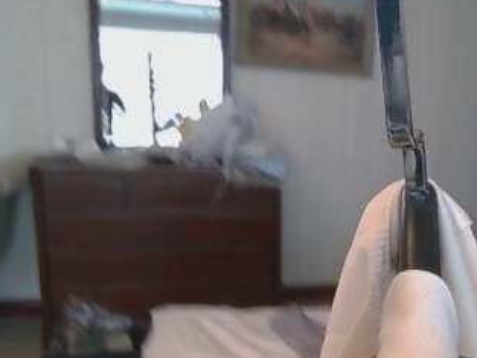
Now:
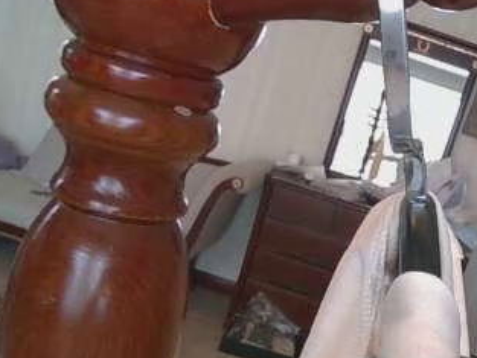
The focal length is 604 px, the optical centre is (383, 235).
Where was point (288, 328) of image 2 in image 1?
[117, 322]
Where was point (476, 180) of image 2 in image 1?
[263, 108]
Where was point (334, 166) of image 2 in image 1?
[107, 139]
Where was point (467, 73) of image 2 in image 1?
[218, 2]
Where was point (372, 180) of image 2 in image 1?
[156, 141]
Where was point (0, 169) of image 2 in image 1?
out of view
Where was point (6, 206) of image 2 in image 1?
out of view
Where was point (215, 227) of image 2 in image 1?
out of view
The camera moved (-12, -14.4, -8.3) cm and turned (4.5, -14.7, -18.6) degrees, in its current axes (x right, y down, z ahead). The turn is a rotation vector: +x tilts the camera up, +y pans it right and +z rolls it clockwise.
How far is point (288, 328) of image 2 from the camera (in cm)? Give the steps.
Same point in image 1: (117, 322)
Lens distortion: small
With the camera's turn undone = (117, 322) rotated by (-4.5, 14.7, 18.6) degrees = (263, 302)
Shift in y = 302 − 328 = -26 px
Pixels from centre = 302 − 235 = 67 px
Depth = (focal length × move down − pixels from centre × move ahead) / shift = (604 × (-14.4) − 67 × (-8.3)) / (-26) = (-8697.6 − (-556.1)) / (-26) = -8141.5 / (-26) = 313.1 cm
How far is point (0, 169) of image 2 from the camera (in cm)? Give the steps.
Same point in image 1: out of view, so can't triangulate
Depth by eye ≈ 318.1 cm
